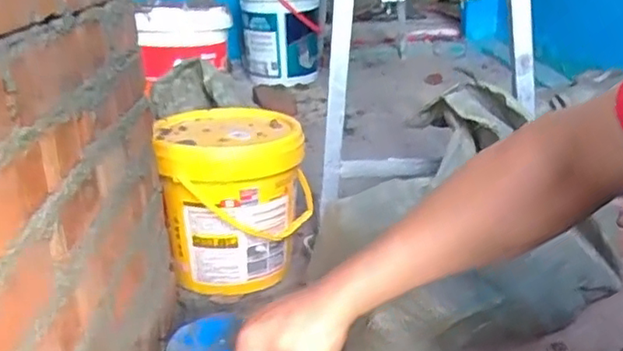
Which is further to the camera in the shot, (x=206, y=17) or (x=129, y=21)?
(x=206, y=17)

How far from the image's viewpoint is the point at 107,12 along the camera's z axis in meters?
0.606

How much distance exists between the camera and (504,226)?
0.479m

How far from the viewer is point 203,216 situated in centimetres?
91.1

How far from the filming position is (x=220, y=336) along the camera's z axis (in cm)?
61.0

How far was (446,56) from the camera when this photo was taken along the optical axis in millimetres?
2861

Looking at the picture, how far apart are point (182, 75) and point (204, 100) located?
80mm

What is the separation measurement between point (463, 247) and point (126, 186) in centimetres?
34.3

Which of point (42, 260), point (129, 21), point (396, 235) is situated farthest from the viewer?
point (129, 21)

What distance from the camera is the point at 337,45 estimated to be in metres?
1.024

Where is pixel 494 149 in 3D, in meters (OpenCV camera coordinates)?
(0.143, -0.020, 0.473)

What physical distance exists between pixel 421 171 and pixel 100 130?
1.986 feet

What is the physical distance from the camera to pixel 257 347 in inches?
20.21

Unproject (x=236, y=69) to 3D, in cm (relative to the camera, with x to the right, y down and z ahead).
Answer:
(-27.5, -39.1, 227.0)

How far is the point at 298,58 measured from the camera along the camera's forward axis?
7.667 ft

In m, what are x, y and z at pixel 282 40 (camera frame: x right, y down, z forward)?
(-0.106, -0.499, 2.262)

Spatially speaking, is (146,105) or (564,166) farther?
(146,105)

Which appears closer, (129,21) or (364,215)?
(129,21)

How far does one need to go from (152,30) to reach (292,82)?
0.853 metres

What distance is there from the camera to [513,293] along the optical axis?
74.7cm

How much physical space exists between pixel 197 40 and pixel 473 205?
122.0 cm

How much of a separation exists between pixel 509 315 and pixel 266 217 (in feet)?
1.261

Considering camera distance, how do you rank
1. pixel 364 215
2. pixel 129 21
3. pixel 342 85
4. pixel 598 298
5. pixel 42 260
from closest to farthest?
pixel 42 260 < pixel 129 21 < pixel 364 215 < pixel 598 298 < pixel 342 85
